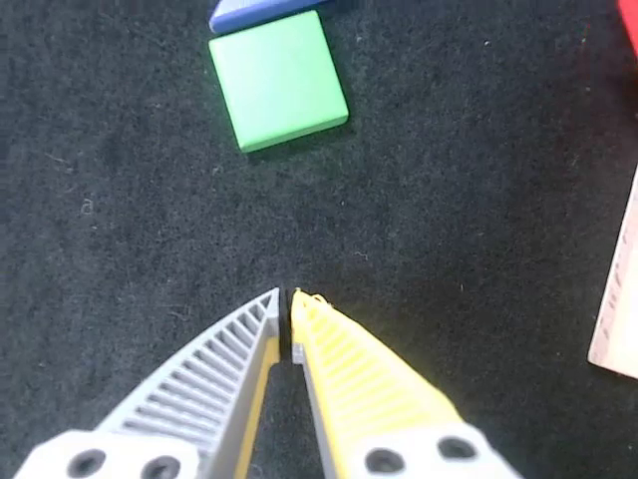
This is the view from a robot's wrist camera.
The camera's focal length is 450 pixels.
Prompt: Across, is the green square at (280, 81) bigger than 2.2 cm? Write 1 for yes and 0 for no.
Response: 1

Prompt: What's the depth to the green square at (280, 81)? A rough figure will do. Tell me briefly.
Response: The distance from the camera to the green square at (280, 81) is 6 in.

